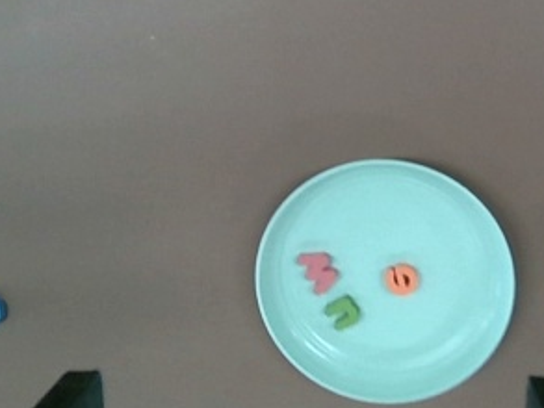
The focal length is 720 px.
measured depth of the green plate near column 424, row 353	0.576 m
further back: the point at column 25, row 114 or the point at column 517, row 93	The point at column 25, row 114
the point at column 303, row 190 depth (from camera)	0.539 m
